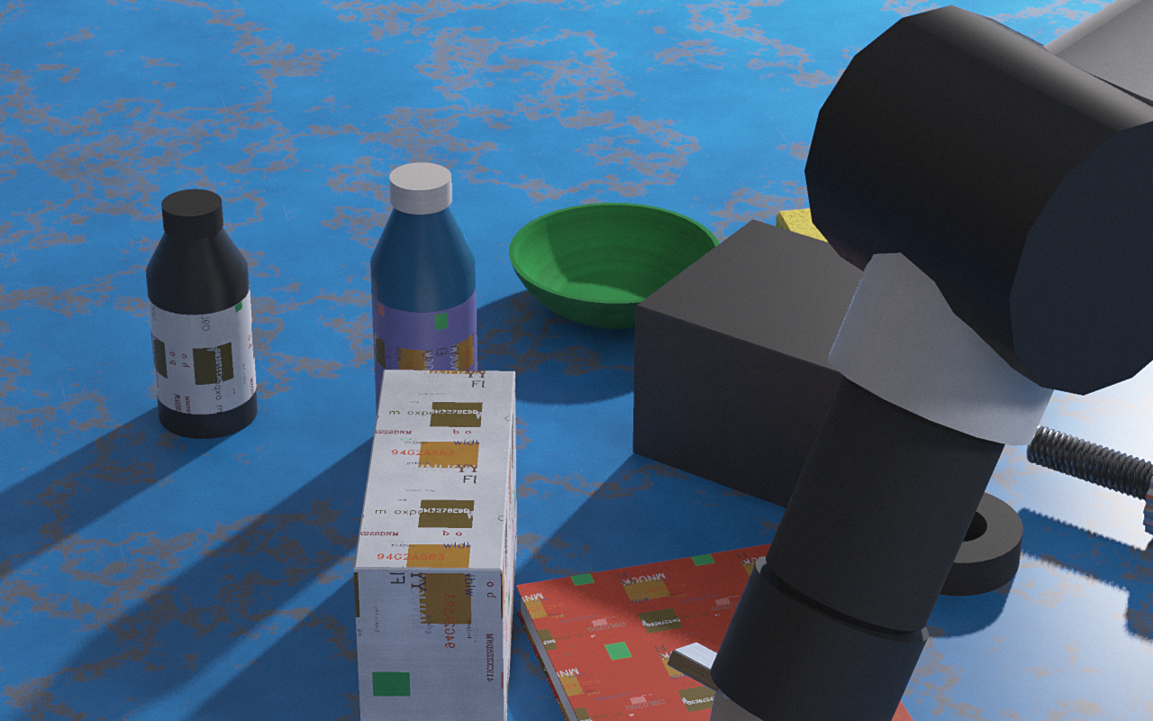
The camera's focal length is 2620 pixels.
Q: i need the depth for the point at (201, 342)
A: Approximately 132 centimetres.
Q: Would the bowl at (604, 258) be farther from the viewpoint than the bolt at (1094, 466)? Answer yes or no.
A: Yes.
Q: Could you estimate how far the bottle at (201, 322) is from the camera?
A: Approximately 131 centimetres.
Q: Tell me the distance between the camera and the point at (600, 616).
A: Approximately 119 centimetres.
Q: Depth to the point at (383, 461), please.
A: Approximately 114 centimetres.
